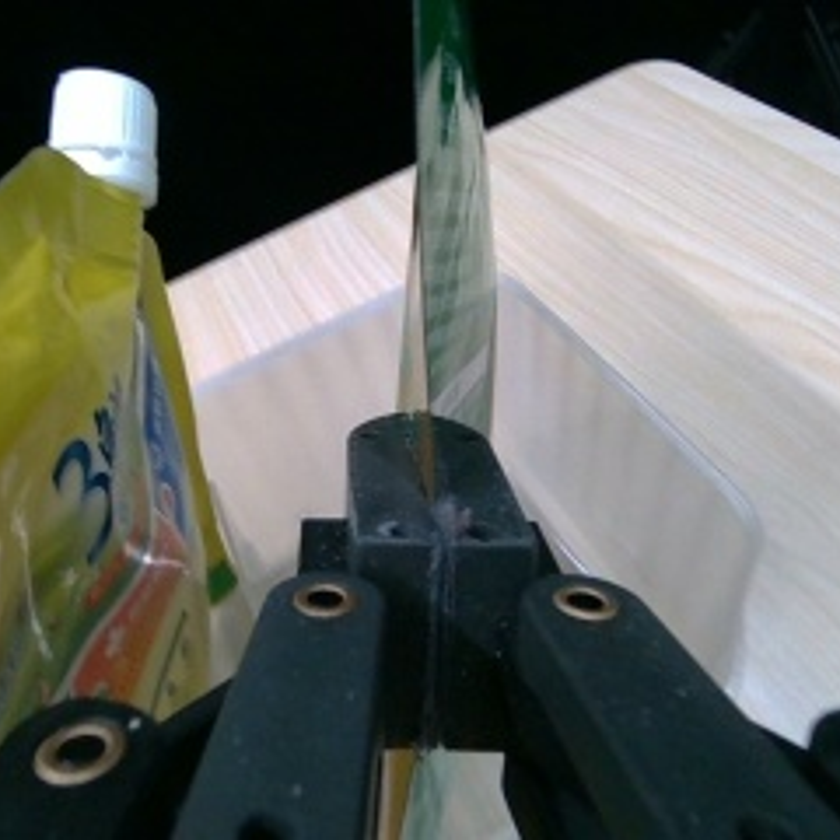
Let me know the depth of the white cap at (103, 131). I need it in millimeters. Answer in JSON.
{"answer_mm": 141}

How wide must the gripper open to fit around the white cap at (103, 131)? I need it in millimeters. Answer in JSON.
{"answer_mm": 19}

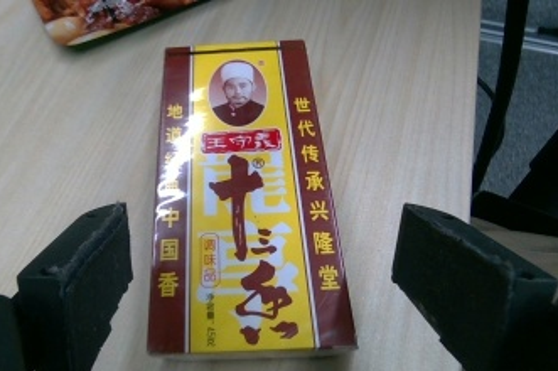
Let me know the depth of the stiff little spice box at (250, 299). I need it in millimeters. Answer in JSON.
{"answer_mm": 105}

How wide must the gripper open to fit around the stiff little spice box at (250, 299)? I need it in millimeters. Answer in JSON.
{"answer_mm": 56}

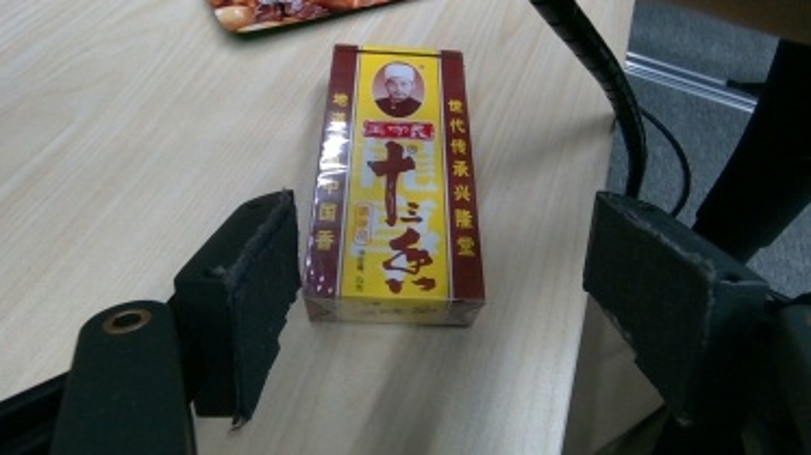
Let me know the depth of the stiff little spice box at (394, 257). I need it in millimeters. Answer in JSON.
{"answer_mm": 154}

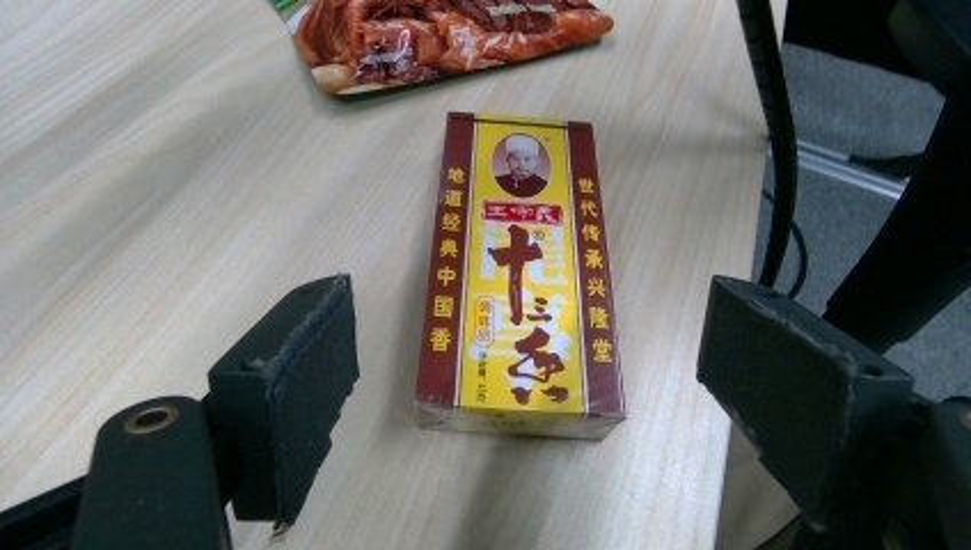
Let me know the depth of the packet at (376, 44). I need it in millimeters. Answer in JSON.
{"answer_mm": 237}

